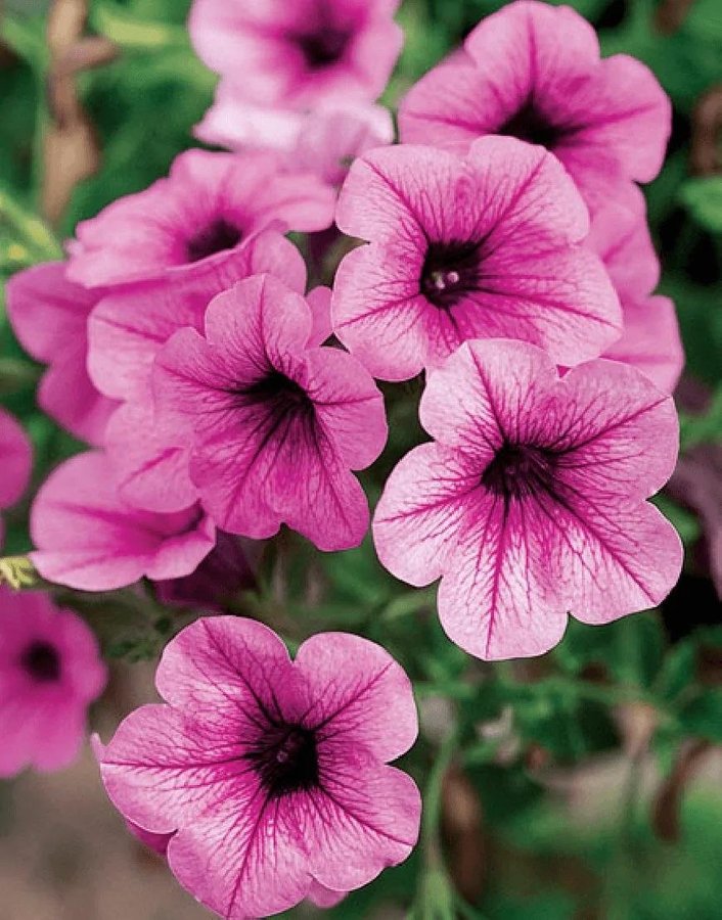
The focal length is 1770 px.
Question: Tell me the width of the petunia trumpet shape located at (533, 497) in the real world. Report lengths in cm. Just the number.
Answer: 5.9

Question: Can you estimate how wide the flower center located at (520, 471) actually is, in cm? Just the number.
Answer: 1.4

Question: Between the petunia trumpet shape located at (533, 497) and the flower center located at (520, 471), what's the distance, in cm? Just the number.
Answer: 0.6

